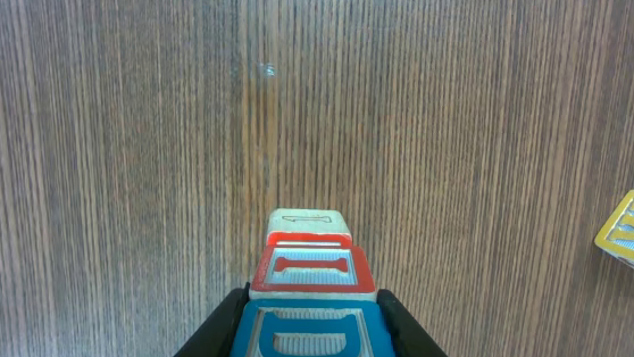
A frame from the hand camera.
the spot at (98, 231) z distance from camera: 15.1 centimeters
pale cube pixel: (309, 221)
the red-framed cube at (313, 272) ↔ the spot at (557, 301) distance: 14.9 centimeters
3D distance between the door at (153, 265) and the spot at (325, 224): door not found
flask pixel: not visible
